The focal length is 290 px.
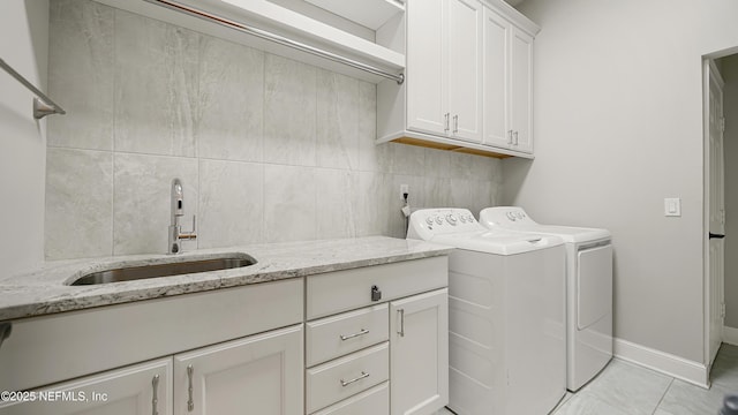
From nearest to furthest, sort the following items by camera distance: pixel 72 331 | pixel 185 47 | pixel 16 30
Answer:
pixel 72 331 < pixel 16 30 < pixel 185 47

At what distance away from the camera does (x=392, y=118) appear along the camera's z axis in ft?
5.97

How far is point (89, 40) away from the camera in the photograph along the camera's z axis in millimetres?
1154

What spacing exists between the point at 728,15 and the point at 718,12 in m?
0.05

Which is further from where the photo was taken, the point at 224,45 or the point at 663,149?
the point at 663,149

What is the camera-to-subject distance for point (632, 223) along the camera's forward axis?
209 cm

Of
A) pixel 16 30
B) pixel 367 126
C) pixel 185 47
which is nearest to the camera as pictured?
pixel 16 30

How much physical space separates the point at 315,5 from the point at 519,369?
2280mm

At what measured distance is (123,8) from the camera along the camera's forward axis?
1.21 meters

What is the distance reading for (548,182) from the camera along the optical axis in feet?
8.30

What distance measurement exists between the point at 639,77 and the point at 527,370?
2.17 metres

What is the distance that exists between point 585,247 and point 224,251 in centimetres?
210

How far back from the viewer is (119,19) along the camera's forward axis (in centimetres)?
121

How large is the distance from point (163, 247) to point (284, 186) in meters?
0.63

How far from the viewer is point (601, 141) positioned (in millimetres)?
2225

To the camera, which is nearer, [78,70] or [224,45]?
[78,70]

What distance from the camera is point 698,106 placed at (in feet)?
5.95

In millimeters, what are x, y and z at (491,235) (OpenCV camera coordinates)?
(774, 178, 1804)

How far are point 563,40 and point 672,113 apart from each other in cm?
101

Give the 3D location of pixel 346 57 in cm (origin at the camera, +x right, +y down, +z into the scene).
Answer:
(-13, -85, 162)

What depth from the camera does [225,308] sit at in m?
0.86

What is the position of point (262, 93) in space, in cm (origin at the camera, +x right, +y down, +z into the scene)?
(-57, -61, 154)

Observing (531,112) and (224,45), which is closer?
(224,45)
